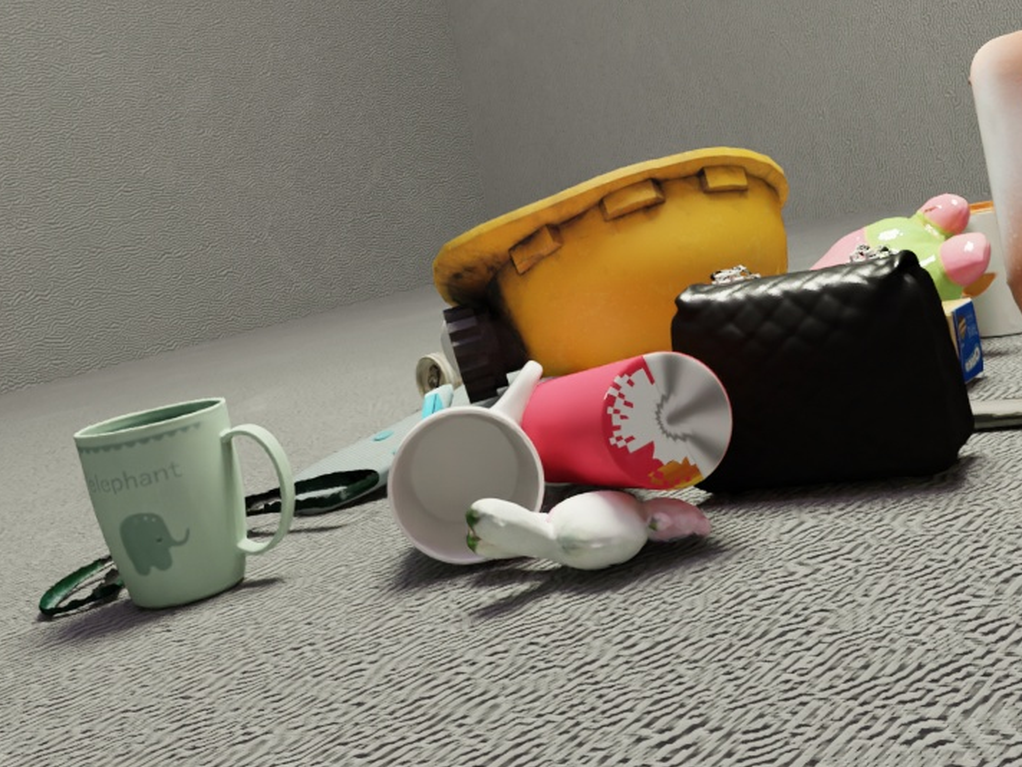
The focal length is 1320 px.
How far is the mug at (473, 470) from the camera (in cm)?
72.6
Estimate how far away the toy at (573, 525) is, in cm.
64.6
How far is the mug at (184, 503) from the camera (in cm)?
74.6
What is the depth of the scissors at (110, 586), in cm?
84.0
